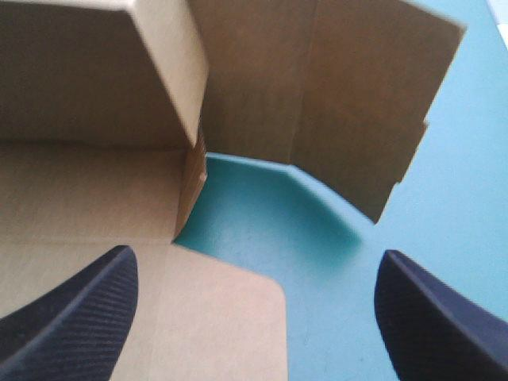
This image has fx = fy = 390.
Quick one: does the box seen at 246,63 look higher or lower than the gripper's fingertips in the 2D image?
higher
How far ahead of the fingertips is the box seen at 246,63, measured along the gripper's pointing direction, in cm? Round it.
approx. 20 cm
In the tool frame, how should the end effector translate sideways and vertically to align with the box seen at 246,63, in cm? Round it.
1 cm to the left, 5 cm up
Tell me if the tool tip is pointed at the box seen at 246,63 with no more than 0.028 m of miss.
no
